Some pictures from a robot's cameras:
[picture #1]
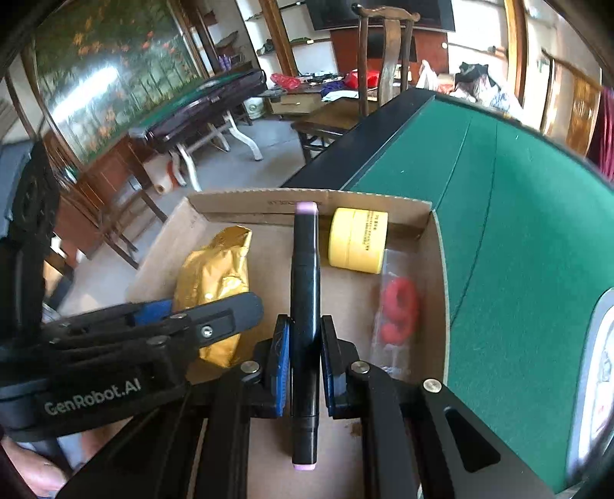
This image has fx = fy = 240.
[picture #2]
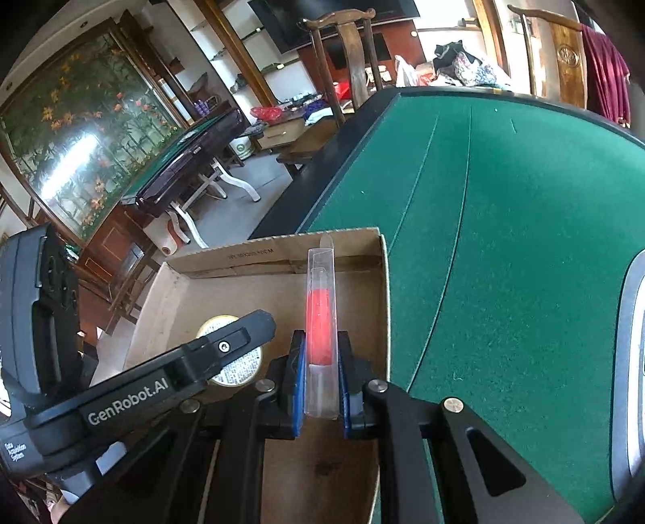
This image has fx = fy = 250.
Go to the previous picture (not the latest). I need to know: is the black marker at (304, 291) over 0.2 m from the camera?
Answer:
No.
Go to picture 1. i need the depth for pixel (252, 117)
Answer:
Looks like 2.377 m.
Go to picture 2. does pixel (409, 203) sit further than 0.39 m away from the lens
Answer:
No.
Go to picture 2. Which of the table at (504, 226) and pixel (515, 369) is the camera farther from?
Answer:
The table at (504, 226) is the more distant one.
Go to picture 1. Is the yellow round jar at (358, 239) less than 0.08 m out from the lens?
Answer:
No.
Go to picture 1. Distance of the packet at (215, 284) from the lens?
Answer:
The packet at (215, 284) sits about 0.117 m away.
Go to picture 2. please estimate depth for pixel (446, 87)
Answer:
Approximately 0.318 m.
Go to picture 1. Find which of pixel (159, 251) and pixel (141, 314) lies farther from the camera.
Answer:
Pixel (159, 251), by depth.
